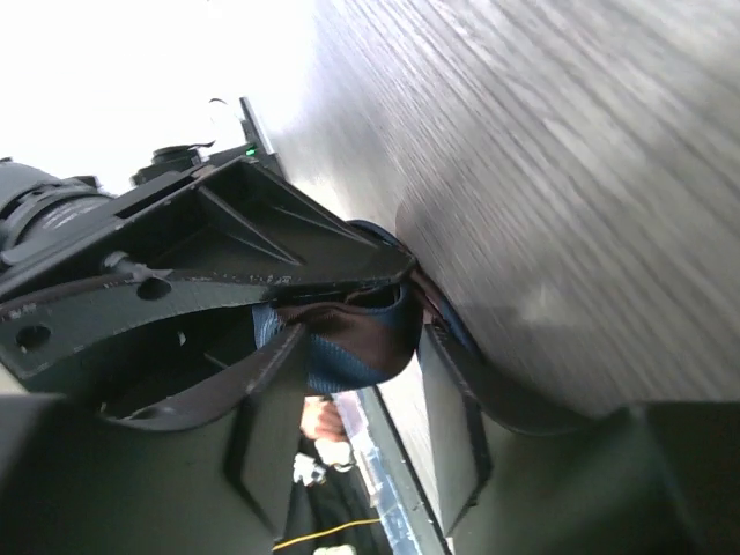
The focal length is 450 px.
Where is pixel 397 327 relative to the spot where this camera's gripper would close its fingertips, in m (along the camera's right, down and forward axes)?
(0.011, -0.001, 0.003)

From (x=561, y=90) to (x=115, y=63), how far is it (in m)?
0.884

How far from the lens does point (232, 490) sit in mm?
74

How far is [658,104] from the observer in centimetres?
5.3

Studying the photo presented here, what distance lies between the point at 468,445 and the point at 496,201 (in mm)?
49

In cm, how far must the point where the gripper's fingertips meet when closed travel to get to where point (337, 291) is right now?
1.6

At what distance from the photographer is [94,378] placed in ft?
0.517

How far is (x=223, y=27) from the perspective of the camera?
50.5 centimetres

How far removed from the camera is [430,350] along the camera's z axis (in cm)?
13.5

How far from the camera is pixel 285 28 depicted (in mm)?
224

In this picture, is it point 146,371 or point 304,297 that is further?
point 146,371

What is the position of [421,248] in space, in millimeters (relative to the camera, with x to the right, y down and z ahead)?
(16, -9, 148)

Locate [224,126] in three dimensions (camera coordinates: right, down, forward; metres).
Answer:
(-0.189, -0.193, 0.579)

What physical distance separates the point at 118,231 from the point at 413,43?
0.344 feet

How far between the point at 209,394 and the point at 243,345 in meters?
0.098

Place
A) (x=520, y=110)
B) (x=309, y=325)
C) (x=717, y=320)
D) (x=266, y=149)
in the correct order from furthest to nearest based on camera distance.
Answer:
(x=266, y=149) → (x=309, y=325) → (x=520, y=110) → (x=717, y=320)

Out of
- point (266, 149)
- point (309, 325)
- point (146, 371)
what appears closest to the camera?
point (309, 325)

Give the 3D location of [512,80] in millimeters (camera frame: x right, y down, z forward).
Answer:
(24, -34, 77)

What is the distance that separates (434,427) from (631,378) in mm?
64

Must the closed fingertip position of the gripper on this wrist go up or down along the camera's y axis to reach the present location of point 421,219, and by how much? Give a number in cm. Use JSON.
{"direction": "up", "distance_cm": 3.6}

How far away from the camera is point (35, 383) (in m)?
0.140

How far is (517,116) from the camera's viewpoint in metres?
0.079

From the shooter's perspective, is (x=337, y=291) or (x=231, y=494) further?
(x=337, y=291)

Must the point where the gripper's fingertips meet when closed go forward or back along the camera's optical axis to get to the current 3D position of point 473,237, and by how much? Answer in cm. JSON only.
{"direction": "back", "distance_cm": 3.9}

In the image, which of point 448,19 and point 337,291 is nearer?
point 448,19

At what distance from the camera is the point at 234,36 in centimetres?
44.0

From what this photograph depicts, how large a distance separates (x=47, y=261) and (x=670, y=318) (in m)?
0.153
